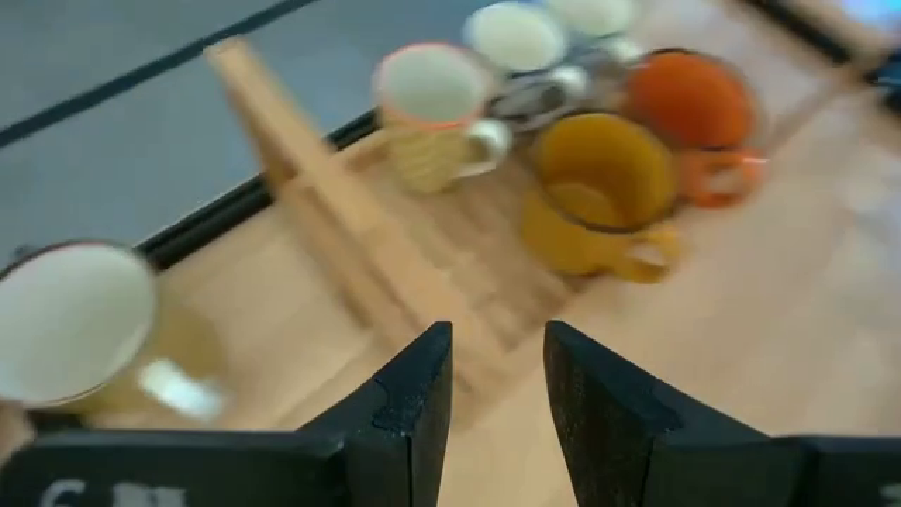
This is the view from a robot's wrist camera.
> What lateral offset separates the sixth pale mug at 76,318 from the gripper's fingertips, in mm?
left: 218 mm
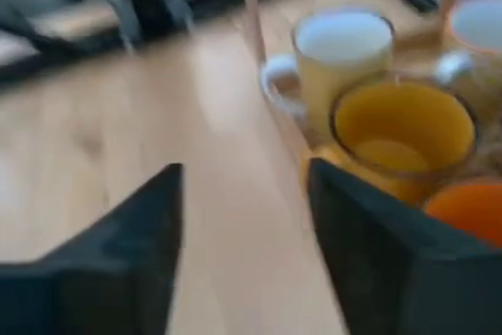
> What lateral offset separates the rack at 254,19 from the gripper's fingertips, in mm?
right: 46 mm
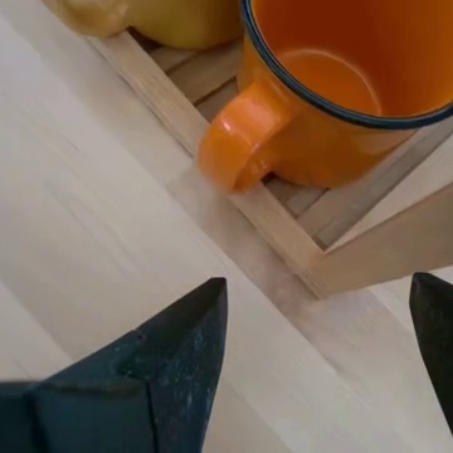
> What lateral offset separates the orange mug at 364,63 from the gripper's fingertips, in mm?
right: 39 mm
